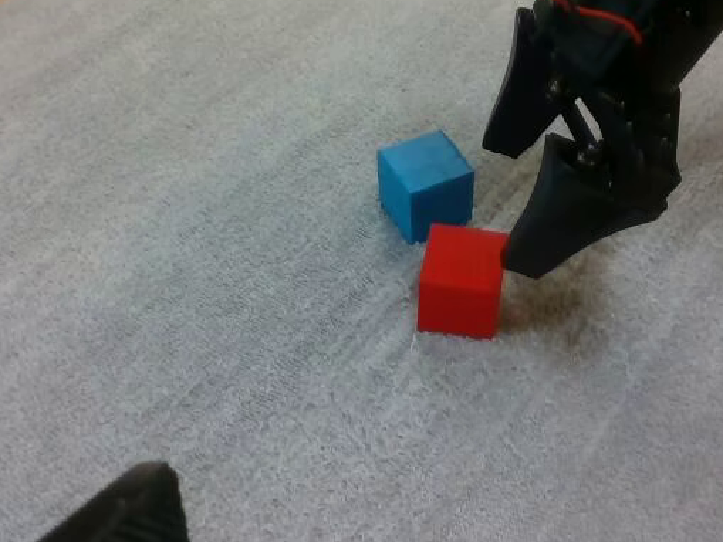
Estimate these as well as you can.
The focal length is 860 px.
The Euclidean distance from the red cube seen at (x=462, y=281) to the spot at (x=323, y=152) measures 0.156 m.
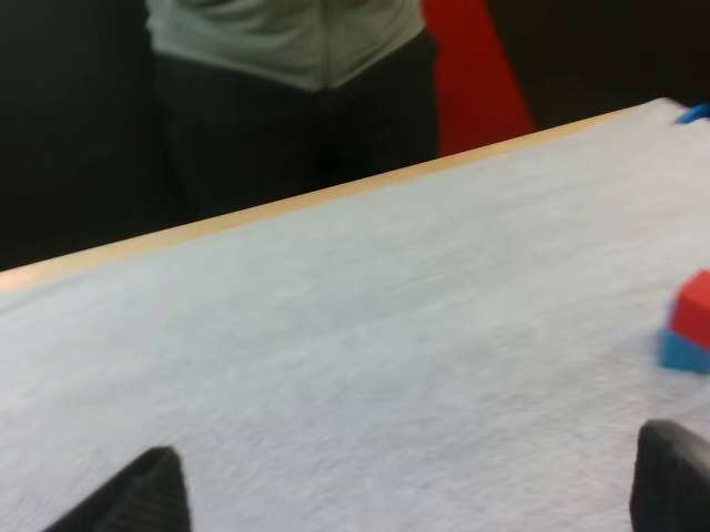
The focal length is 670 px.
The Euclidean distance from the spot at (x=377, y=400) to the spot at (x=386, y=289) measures 0.113 m.
